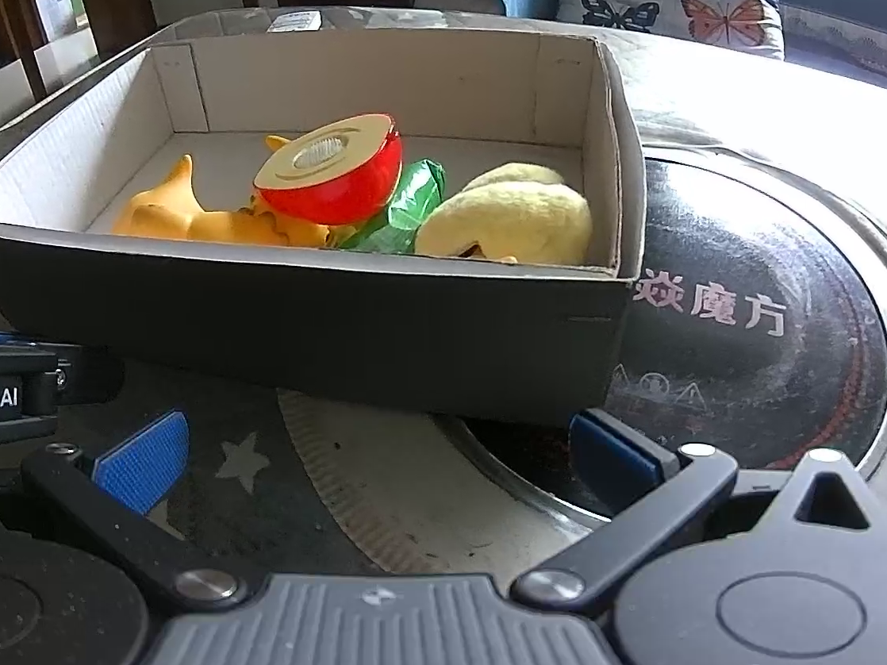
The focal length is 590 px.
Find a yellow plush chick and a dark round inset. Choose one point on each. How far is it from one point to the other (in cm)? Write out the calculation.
Yellow plush chick: at (517, 213), depth: about 18.1 cm
Dark round inset: at (706, 370), depth: about 20.3 cm
Gap in the image plane: about 10.3 cm
Depth gap = 20.3 - 18.1 = 2.2 cm
Distance = sqrt(gap in the image plane^2 + depth gap^2) = sqrt(10.3^2 + 2.2^2) = 10.5 cm
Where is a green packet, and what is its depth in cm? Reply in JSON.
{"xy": [420, 188], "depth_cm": 24.1}
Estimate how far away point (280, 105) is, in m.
0.35
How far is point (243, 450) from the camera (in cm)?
20.0
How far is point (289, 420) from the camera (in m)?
0.21
